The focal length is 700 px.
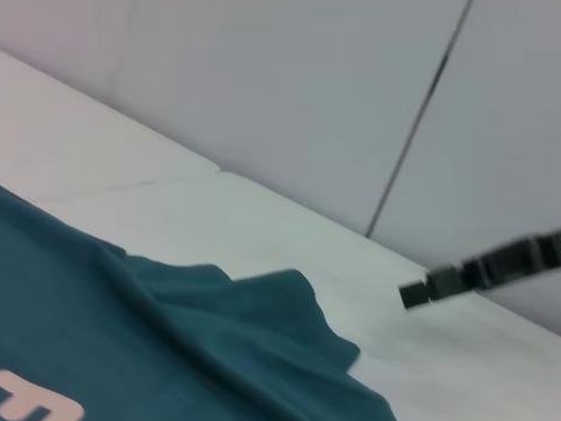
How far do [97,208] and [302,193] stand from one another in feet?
0.984

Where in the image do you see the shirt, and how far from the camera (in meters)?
[170, 394], 0.375 meters

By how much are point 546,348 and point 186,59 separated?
522mm

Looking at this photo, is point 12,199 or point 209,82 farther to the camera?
point 209,82

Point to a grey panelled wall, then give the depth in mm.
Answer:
[285,73], 814 mm

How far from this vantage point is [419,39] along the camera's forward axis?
74.5 centimetres

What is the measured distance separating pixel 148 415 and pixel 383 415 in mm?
148

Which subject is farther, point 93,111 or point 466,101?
point 93,111

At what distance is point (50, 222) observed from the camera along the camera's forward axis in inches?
20.27

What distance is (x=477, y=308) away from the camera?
0.712 metres

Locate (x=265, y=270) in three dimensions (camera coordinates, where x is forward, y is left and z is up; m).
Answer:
(0.598, 0.013, -0.051)

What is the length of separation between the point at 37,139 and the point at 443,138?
41.1 cm

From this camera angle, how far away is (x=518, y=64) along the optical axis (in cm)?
71.0

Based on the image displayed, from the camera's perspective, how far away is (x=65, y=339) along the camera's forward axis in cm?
38.7

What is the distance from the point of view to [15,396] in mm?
332

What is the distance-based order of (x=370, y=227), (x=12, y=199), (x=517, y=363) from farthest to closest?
1. (x=370, y=227)
2. (x=517, y=363)
3. (x=12, y=199)

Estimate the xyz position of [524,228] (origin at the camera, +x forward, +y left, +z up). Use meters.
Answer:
(0.734, -0.255, -0.019)

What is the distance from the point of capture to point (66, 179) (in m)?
0.621

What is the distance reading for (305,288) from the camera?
511 mm
